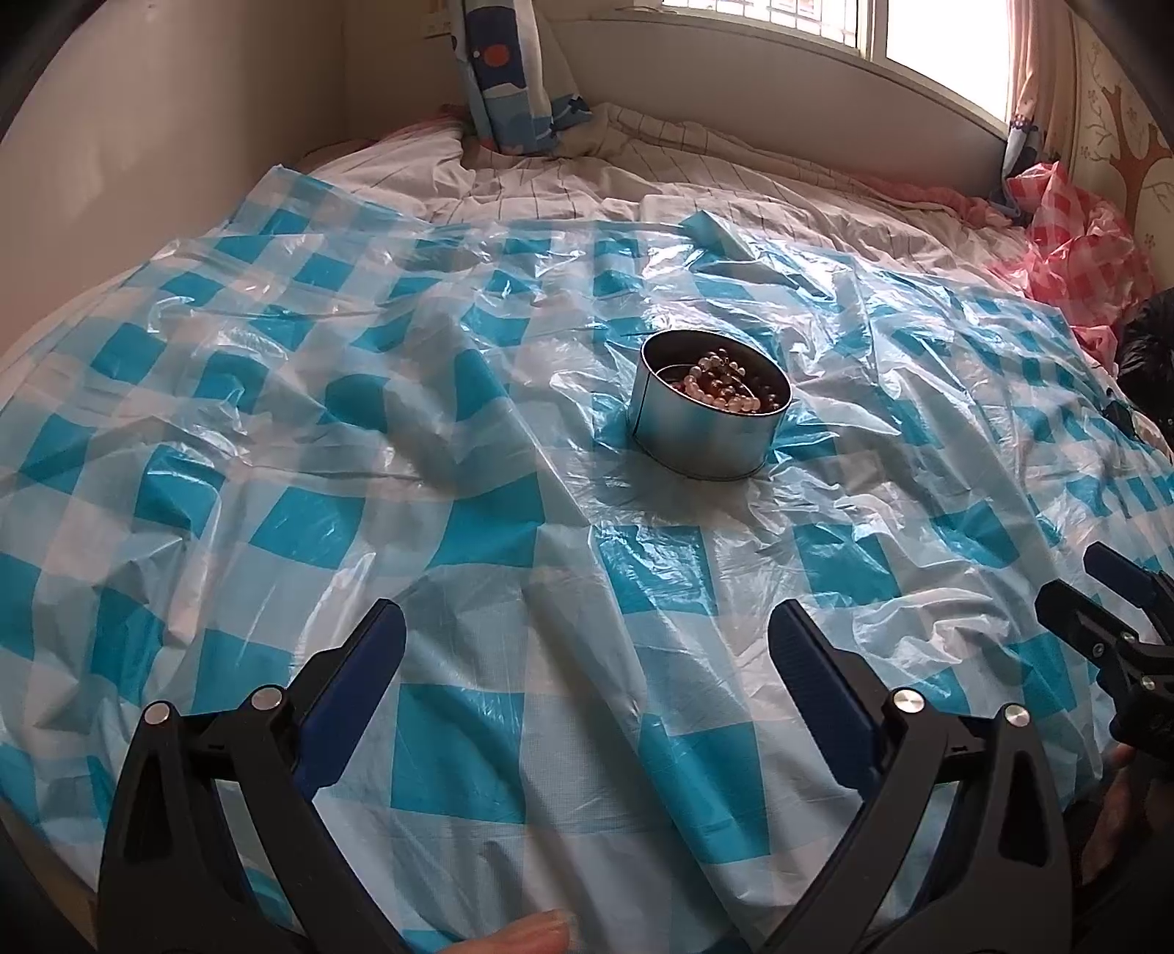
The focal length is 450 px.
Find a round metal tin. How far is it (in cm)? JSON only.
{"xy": [703, 434], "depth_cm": 24.2}
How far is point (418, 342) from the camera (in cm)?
31.9
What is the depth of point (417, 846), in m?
0.12
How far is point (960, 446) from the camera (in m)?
0.25
